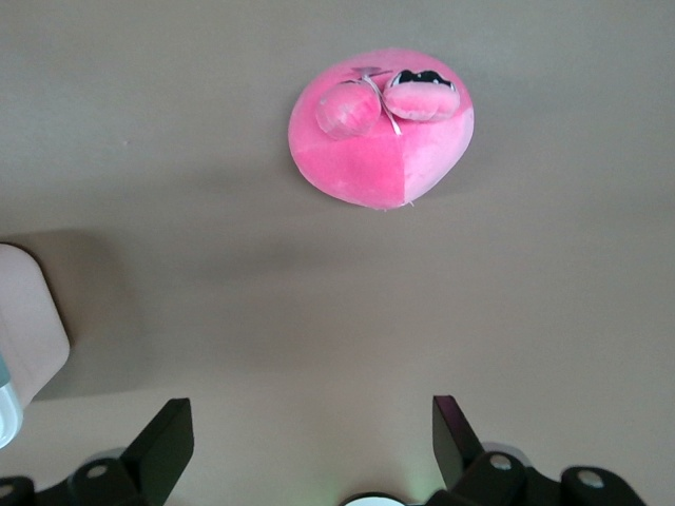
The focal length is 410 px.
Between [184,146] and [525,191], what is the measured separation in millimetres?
419

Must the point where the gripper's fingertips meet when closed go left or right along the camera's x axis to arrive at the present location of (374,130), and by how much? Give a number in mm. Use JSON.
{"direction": "right", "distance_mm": 39}

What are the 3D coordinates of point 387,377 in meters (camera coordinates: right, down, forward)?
(0.069, 0.179, 0.593)

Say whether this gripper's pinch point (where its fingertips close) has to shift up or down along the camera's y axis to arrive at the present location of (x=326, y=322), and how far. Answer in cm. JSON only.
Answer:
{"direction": "down", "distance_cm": 3.3}

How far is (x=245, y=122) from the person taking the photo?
479 millimetres

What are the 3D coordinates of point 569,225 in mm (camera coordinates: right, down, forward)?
(289, -37, 511)

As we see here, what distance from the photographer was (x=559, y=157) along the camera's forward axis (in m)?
0.484

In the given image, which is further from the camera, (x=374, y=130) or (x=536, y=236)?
(x=536, y=236)

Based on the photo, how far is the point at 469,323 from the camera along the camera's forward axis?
0.560m

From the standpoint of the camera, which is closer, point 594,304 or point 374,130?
point 374,130

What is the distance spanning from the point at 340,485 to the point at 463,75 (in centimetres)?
63.4

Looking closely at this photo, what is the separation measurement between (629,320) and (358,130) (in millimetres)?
489

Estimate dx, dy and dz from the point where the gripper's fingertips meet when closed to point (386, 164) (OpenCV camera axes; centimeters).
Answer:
(5.1, -13.8, 19.3)

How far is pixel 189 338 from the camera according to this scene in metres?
0.579

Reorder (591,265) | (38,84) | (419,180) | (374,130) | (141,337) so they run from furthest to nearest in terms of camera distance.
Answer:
(141,337)
(591,265)
(38,84)
(419,180)
(374,130)

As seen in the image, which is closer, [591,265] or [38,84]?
[38,84]

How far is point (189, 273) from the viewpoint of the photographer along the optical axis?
54.5cm

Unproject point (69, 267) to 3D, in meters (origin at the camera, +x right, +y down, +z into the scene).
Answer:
(-0.365, 0.017, 0.545)

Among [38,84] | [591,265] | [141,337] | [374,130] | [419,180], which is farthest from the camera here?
[141,337]

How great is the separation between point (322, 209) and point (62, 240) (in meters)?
0.346

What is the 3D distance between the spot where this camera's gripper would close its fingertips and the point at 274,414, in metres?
0.500

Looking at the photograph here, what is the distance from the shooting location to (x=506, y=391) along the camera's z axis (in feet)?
1.960

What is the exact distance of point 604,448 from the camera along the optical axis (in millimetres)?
629

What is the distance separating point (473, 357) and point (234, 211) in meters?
0.385

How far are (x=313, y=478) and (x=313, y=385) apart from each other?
18.4 cm

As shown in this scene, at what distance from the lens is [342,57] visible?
0.454 meters

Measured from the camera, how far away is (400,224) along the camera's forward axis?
51.6 cm
